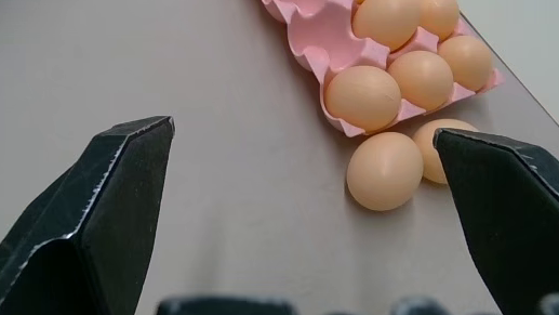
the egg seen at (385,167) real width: 3.6 cm
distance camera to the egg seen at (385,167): 21.9 cm
